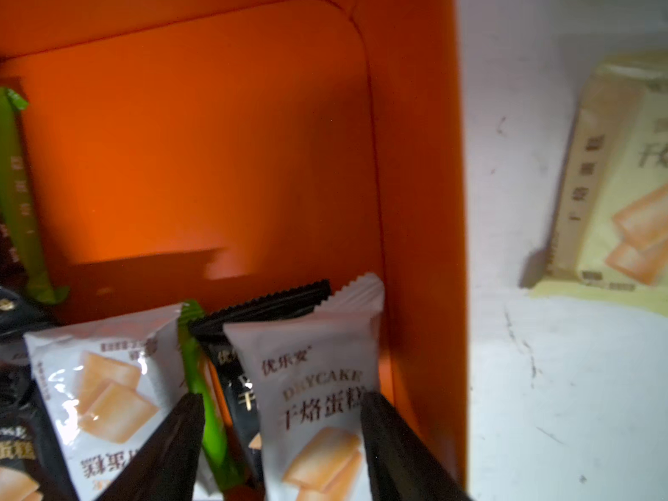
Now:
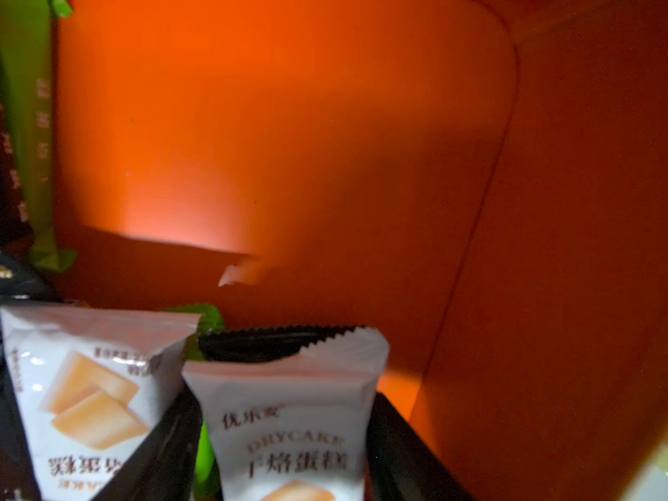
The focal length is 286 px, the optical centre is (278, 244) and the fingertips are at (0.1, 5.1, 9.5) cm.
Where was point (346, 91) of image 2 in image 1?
[235, 93]
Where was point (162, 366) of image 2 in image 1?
[159, 349]
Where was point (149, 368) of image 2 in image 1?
[146, 351]
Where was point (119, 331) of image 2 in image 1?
[118, 328]
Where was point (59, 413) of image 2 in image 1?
[83, 413]
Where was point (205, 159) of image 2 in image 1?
[148, 180]
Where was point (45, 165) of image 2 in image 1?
[29, 220]
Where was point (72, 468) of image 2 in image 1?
[102, 467]
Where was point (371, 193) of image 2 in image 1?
[286, 163]
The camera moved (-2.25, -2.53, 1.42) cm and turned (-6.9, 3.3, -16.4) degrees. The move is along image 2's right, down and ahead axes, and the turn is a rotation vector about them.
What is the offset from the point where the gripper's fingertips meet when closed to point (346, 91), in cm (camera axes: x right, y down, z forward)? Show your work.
Same point in image 1: (235, 93)
Lens distortion: small
Without the rotation = (235, 93) rotated by (6.9, -3.3, 16.4) degrees = (268, 36)
Disparity in x = 268 − 346 = -78 px
Pixels from centre = 268 − 278 = -10 px
Depth = (focal length × move right − pixels from centre × move ahead) / disparity = (286 × (-2.25) − (-10) × 1.42) / (-78) = (-643.5 − (-14.2)) / (-78) = -629.3 / (-78) = 8.1 cm
Right of the camera ≈ 1.9 cm
Down from the camera ≈ -4.0 cm
From the fingertips = (right, down, depth) − fingertips = (1.9, -4.0, 8.1) − (0.1, 5.1, 9.5) = (1.8, -9.1, -1.4) cm
Between the fingers? no
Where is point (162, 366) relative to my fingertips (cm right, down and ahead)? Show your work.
Same point in image 1: (159, 349)
Lens distortion: small
Without the rotation = (159, 349) rotated by (6.9, -3.3, 16.4) degrees = (123, 275)
Disparity in y = 275 − 366 = -91 px
Pixels from centre = 275 − 244 = 31 px
Depth = (focal length × move down − pixels from centre × move ahead) / disparity = (286 × (-2.53) − 31 × 1.42) / (-91) = (-723.58 − 44.02) / (-91) = -767.6 / (-91) = 8.4 cm
Right of the camera ≈ -3.4 cm
Down from the camera ≈ 3.4 cm
From the fingertips = (right, down, depth) − fingertips = (-3.4, 3.4, 8.4) − (0.1, 5.1, 9.5) = (-3.5, -1.7, -1.1) cm
Between the fingers? no
